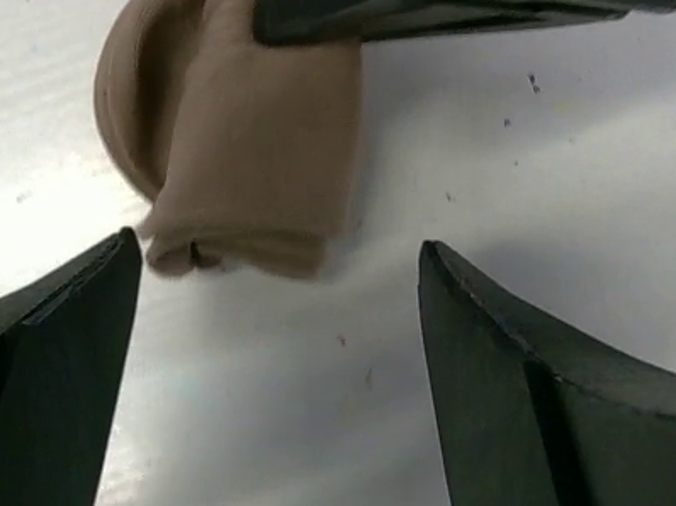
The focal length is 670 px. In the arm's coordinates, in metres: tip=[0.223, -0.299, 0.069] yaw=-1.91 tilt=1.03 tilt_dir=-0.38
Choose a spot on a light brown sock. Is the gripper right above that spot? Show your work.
Light brown sock: pixel (242, 145)
Going straight down, the gripper lands at: (275, 256)
Error right in the image ≈ -0.010 m
Error up in the image ≈ 0.027 m
Image right, in the arm's axes = (cos(yaw), sin(yaw)) = (cos(-1.91), sin(-1.91)) = (-0.333, -0.943)
Image up, in the arm's axes = (-sin(yaw), cos(yaw)) = (0.943, -0.333)
Move = error right · image right + error up · image up = -0.010 · (-0.333, -0.943) + 0.027 · (0.943, -0.333) = (0.029, 0.000) m
Goal = tip + move = (0.223, -0.299) + (0.029, 0.000) = (0.252, -0.299) m
Length of the move = √(0.029² + 0.000²) = 0.029 m
Lined up (within 0.02 m)? 0.029 ≥ 0.02, so no
